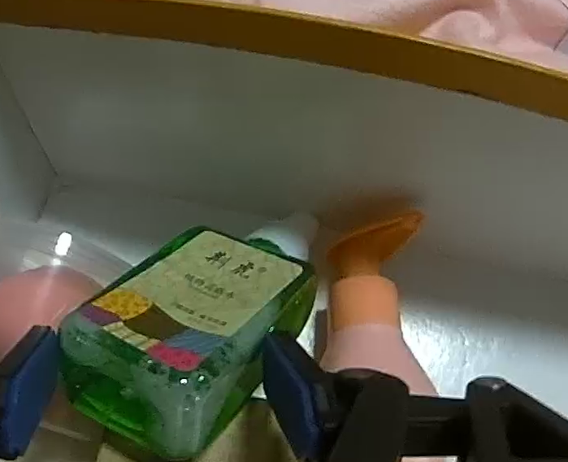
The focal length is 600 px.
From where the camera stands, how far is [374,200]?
21.2 centimetres

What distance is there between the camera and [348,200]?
0.215m

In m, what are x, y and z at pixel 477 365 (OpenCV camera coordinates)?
(0.076, 0.051, 0.223)

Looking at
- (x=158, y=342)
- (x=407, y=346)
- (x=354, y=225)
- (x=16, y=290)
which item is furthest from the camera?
(x=354, y=225)

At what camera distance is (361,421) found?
0.290ft

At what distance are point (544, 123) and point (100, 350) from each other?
0.440 ft

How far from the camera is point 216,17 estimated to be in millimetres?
147

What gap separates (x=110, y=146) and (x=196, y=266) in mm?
66

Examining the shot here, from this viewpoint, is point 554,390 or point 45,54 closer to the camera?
point 45,54

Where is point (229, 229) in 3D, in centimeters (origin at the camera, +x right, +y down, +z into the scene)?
(-2.1, 0.0, 23.4)

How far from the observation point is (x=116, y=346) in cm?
14.6

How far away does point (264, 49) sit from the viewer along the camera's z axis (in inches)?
6.05

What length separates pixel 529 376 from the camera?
222 millimetres

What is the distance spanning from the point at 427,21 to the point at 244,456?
7.03 inches

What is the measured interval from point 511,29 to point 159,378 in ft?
0.696

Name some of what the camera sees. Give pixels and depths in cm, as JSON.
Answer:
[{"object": "pink spray bottle", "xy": [368, 302], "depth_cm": 20.9}, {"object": "green bottle", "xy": [189, 335], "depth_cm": 15.2}, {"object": "open box", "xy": [336, 42], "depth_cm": 14.8}]

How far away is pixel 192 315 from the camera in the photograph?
15.8cm

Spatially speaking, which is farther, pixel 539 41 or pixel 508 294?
pixel 539 41
